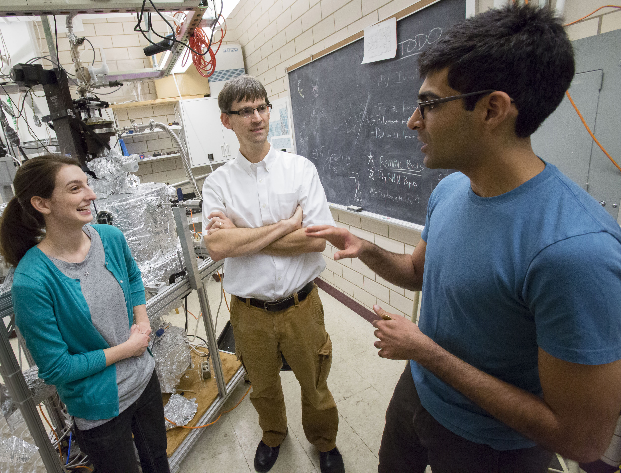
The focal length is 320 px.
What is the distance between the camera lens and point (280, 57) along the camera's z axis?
325 centimetres

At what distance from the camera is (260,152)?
1.43m

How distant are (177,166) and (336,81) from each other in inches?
118

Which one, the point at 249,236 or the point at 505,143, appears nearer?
the point at 505,143

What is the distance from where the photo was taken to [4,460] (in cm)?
101

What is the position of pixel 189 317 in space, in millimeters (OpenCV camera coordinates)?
(-1219, 819, 3240)

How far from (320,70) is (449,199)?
84.9 inches

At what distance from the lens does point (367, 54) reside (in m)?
2.12

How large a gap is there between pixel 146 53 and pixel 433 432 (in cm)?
228

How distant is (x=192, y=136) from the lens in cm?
411

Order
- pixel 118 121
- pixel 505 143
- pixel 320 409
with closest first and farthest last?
pixel 505 143, pixel 320 409, pixel 118 121

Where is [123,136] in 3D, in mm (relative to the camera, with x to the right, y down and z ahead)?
(-2403, -1288, 4129)

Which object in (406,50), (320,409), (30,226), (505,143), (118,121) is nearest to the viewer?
(505,143)

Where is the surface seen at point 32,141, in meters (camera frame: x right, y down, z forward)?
(-2.62, -0.90, 3.04)

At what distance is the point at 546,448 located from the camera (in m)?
0.65

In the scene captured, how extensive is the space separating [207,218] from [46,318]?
2.08 feet

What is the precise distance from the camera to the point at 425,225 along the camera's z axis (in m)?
1.06

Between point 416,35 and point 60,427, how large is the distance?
2.81 meters

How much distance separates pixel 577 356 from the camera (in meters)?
0.58

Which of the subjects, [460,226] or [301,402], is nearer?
[460,226]

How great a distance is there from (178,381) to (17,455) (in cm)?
99

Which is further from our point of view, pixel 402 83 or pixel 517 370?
pixel 402 83

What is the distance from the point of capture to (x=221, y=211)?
1385 mm
